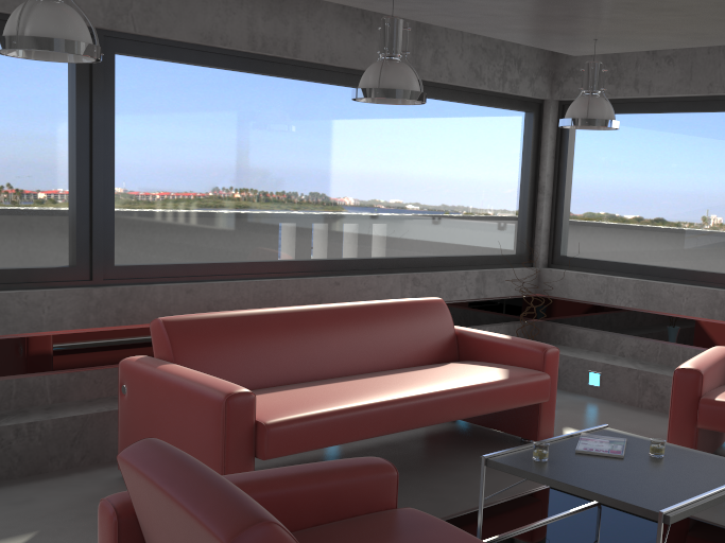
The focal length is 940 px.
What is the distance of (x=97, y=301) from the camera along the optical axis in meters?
5.65

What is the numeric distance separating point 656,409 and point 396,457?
100 inches

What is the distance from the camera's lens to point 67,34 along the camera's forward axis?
3.60 metres

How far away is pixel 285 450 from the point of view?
14.8 ft

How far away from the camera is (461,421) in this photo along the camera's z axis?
21.8 feet

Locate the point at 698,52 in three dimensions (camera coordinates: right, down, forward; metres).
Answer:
(2.61, -1.70, 7.28)

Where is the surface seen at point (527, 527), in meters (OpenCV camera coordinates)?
(0.81, 1.27, 4.56)

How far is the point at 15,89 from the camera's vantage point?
17.6 ft

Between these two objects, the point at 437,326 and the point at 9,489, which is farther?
the point at 437,326

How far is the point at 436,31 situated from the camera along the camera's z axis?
731cm

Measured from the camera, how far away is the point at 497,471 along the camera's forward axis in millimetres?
5501

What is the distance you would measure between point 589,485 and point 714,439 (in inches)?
91.6

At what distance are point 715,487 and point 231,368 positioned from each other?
2.63m

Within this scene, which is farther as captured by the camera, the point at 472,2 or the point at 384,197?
the point at 384,197

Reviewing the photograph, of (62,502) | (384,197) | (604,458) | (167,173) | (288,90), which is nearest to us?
(604,458)

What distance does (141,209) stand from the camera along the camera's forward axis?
595cm

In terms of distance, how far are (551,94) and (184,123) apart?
364 centimetres

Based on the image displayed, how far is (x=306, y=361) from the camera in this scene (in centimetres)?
561

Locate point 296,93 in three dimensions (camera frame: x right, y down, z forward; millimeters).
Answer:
(-454, -1234, 6660)

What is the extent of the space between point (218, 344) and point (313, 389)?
0.58m

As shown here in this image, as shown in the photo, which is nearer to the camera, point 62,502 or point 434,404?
point 62,502

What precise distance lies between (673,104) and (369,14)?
2622 mm

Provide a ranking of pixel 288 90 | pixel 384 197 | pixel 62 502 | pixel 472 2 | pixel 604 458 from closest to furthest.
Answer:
pixel 604 458
pixel 62 502
pixel 472 2
pixel 288 90
pixel 384 197
